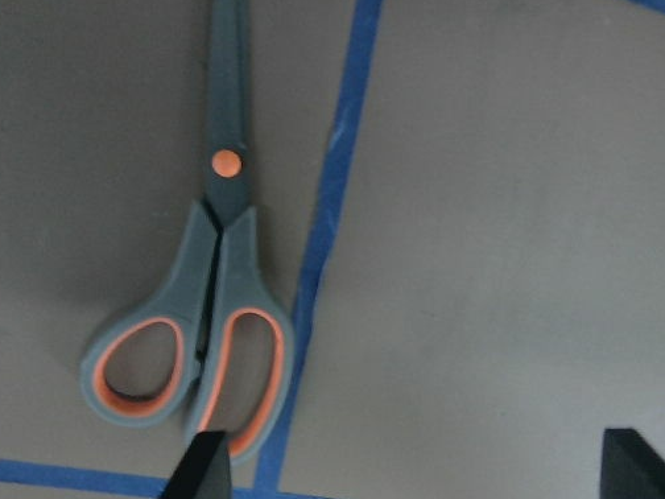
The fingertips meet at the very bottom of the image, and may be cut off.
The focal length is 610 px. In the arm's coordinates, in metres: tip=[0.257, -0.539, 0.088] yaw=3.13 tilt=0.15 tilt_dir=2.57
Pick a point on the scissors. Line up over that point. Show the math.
Scissors: pixel (215, 287)
Going straight down, the gripper lands at: (365, 366)
Gap right in the picture ≈ -0.058 m
Gap up in the picture ≈ 0.038 m
Picture right, in the arm's axes = (cos(yaw), sin(yaw)) = (cos(3.13), sin(3.13)) = (-1.000, 0.012)
Picture up, in the arm's axes = (-sin(yaw), cos(yaw)) = (-0.012, -1.000)
Move = gap right · picture right + gap up · picture up = -0.058 · (-1.000, 0.012) + 0.038 · (-0.012, -1.000) = (0.058, -0.039) m
Goal = tip + move = (0.257, -0.539) + (0.058, -0.039) = (0.315, -0.578) m
Distance to move = √(0.058² + (-0.039)²) = 0.070 m
Already lined up (within 0.02 m)? 0.070 ≥ 0.02, so no
